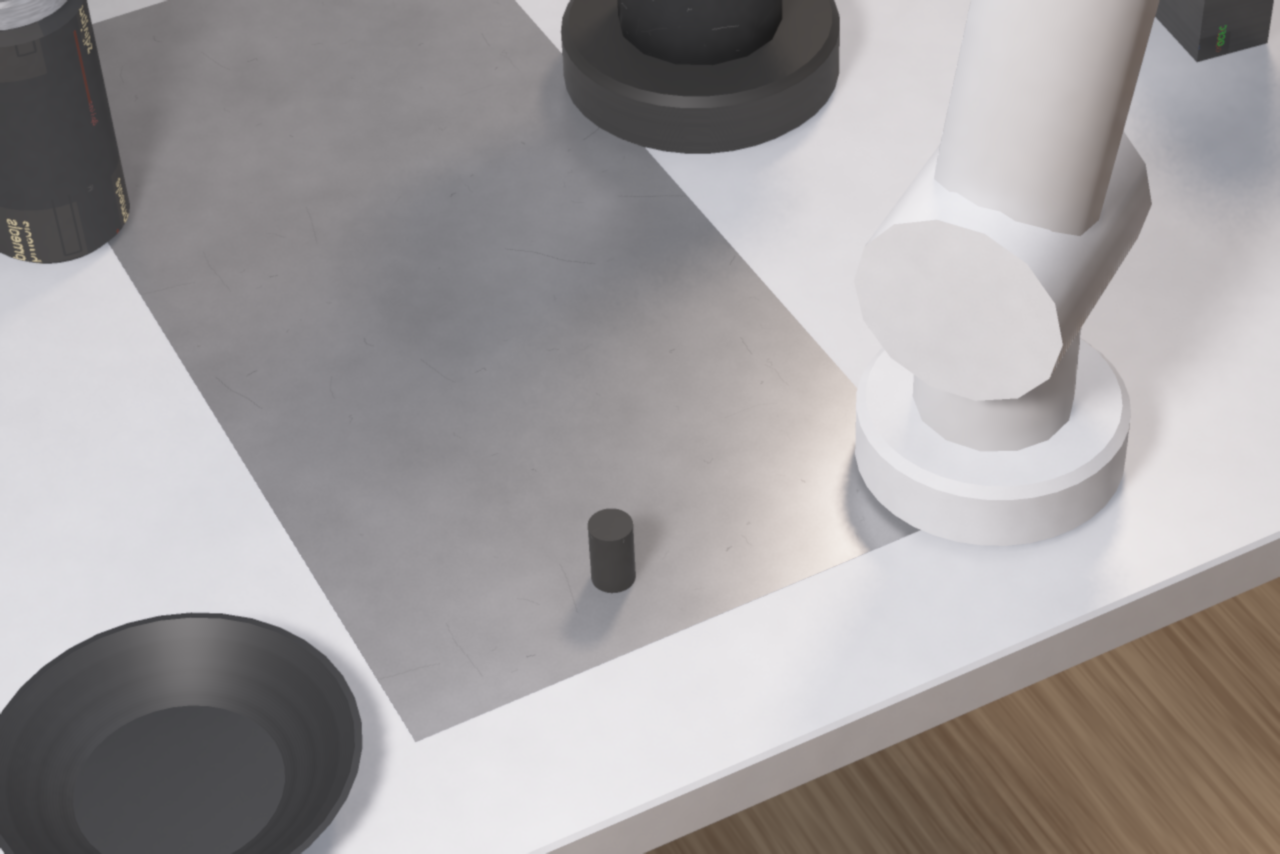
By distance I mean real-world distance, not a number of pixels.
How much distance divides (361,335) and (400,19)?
9.80 inches

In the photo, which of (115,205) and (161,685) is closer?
(161,685)

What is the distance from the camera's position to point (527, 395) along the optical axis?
1224 mm

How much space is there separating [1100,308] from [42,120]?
48.9cm

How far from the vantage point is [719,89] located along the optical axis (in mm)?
1325

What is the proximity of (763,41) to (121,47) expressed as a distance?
0.341 m

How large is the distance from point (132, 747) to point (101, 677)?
0.107ft

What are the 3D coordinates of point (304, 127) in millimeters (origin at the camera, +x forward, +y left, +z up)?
(1373, 168, 150)

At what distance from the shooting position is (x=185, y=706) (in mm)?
1094

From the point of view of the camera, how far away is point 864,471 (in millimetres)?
1168

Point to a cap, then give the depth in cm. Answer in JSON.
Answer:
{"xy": [611, 550], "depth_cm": 111.7}

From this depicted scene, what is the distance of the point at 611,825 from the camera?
1051mm

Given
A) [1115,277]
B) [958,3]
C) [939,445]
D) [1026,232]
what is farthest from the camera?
[958,3]

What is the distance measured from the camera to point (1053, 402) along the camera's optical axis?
3.700 feet

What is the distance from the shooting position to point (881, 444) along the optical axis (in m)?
1.145

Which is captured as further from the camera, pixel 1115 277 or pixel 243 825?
pixel 1115 277

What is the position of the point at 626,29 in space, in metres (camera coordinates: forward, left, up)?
(1.353, 0.007, 0.196)

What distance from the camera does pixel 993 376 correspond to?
1.086 m
